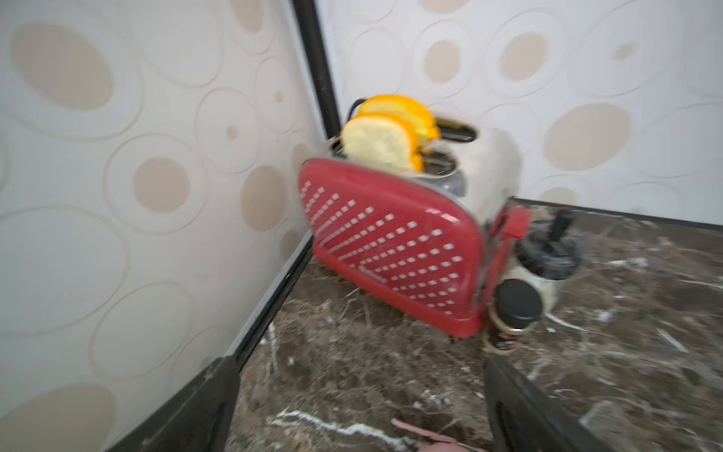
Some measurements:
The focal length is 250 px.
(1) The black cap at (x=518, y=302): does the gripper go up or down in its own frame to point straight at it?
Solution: You'd move down.
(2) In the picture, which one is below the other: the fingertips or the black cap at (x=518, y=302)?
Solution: In the picture, the fingertips are below the black cap at (x=518, y=302).
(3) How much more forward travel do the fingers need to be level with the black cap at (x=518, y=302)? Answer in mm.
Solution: 117 millimeters along the approach axis.
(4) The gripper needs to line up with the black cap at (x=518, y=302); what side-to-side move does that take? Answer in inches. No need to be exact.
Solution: About 6 inches to the right.
